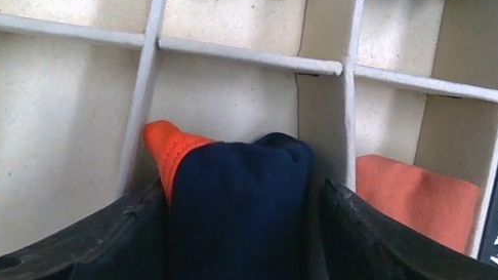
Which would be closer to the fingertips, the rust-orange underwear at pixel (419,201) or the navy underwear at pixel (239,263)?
the navy underwear
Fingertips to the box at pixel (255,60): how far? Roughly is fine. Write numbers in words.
four centimetres
